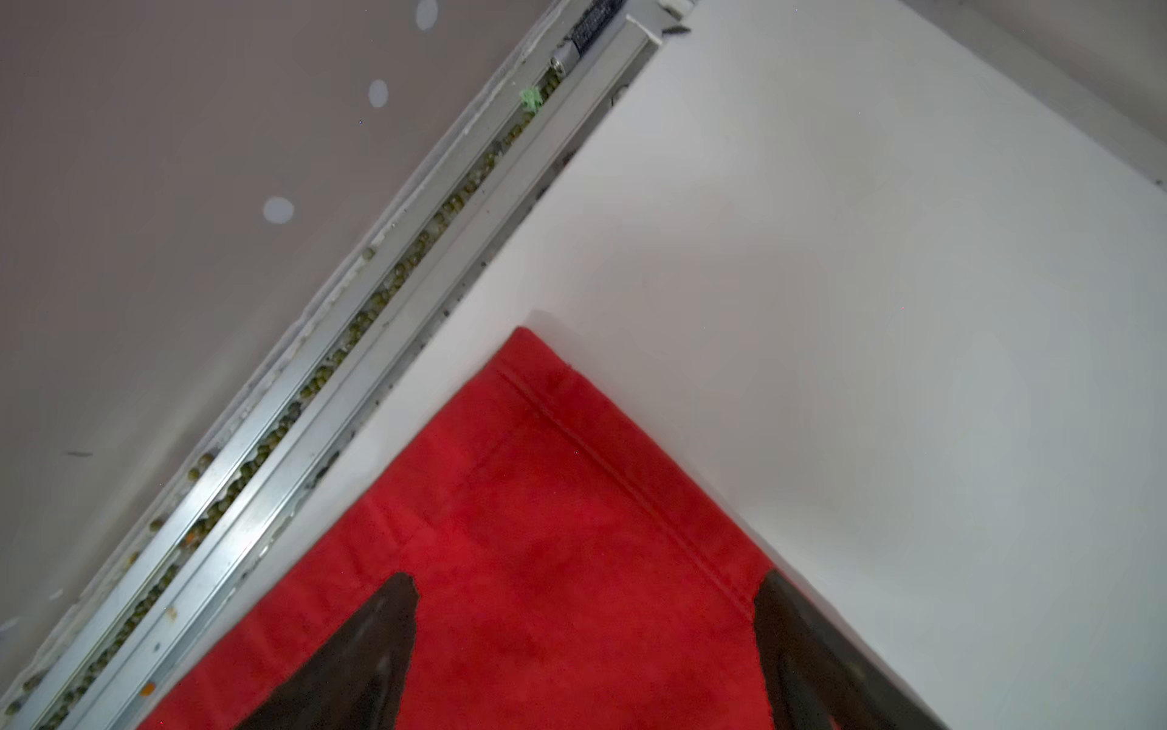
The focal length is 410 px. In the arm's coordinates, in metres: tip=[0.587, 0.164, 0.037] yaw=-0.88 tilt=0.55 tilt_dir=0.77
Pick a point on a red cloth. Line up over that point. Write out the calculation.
Red cloth: at (585, 573)
Where the gripper would land: (581, 556)
Gap right in the picture ≈ 0.002 m
Gap up in the picture ≈ -0.004 m
Picture right, in the arm's axes = (cos(yaw), sin(yaw)) = (cos(-0.88), sin(-0.88)) = (0.637, -0.771)
Picture up, in the arm's axes = (-sin(yaw), cos(yaw)) = (0.771, 0.637)
Move = gap right * picture right + gap up * picture up = 0.002 * (0.637, -0.771) + (-0.004) * (0.771, 0.637) = (-0.002, -0.004) m
Goal = tip + move = (0.587, 0.164) + (-0.002, -0.004) = (0.585, 0.160) m
Distance to move = sqrt((-0.002)^2 + (-0.004)^2) = 0.004 m
Lined up to begin with (within 0.02 m)? 0.004 < 0.02, so yes
